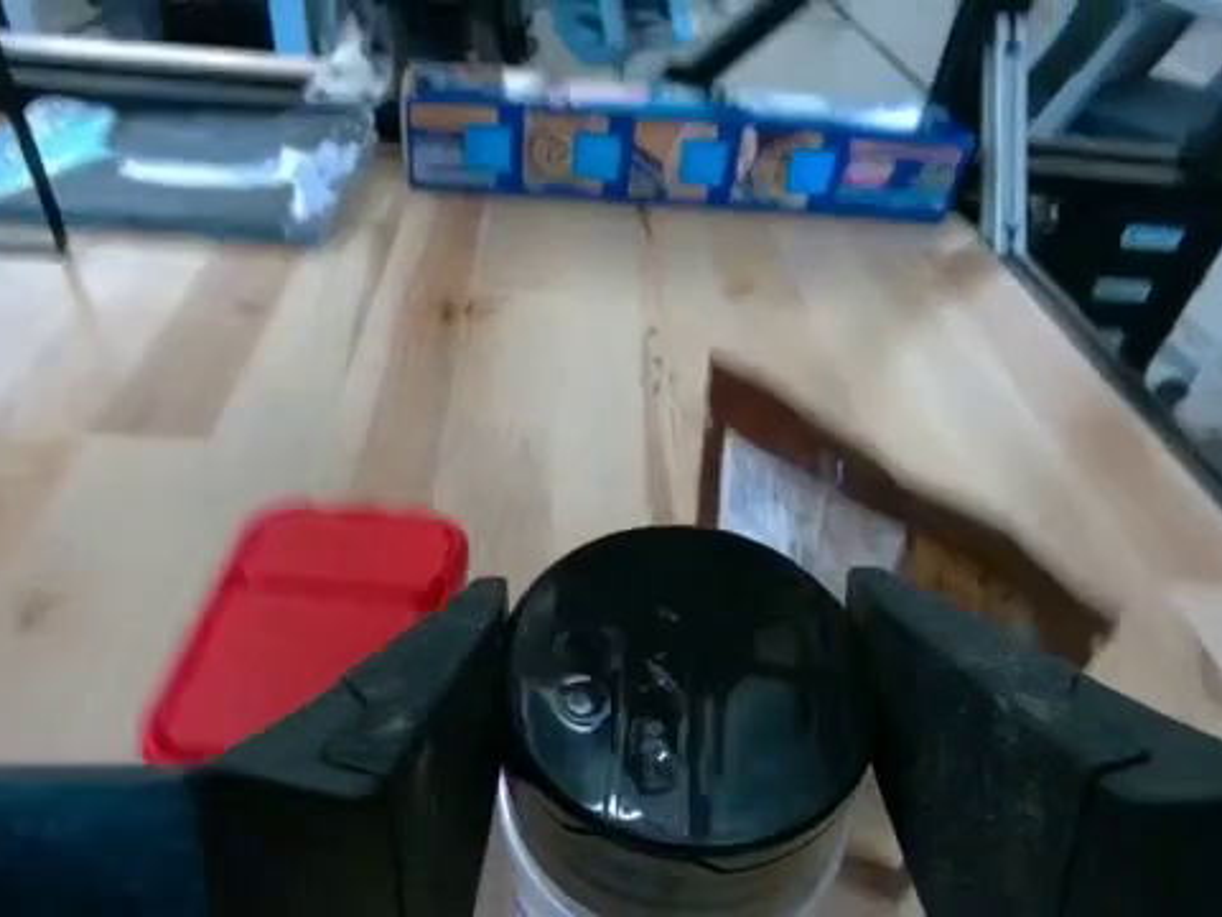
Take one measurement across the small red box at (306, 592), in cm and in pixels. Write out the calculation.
Actual size ≈ 5.9 cm
Edge pixels: (158, 698), (419, 512)
Size in the image = √((419 − 158)² + (698 − 512)²) = 320 px
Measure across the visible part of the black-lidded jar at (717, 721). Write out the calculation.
Actual size ≈ 3.7 cm
Edge pixels: (514, 718), (868, 724)
Size in the image = √((868 − 514)² + (724 − 718)²) = 354 px
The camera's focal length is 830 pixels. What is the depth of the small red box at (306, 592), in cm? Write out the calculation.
Depth = focal length × actual size / size in the image = 830 × 5.9 / 320 = 15.3 cm
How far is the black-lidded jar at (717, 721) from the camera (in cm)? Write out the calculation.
Depth = focal length × actual size / size in the image = 830 × 3.7 / 354 = 8.7 cm
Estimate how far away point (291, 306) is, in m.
0.39
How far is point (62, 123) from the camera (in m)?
0.52
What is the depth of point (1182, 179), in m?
0.60
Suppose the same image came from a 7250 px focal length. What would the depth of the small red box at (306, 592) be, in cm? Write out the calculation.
Depth = focal length × actual size / size in the image = 7250 × 5.9 / 320 = 133.7 cm
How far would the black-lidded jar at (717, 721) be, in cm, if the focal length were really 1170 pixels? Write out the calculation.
Depth = focal length × actual size / size in the image = 1170 × 3.7 / 354 = 12.2 cm
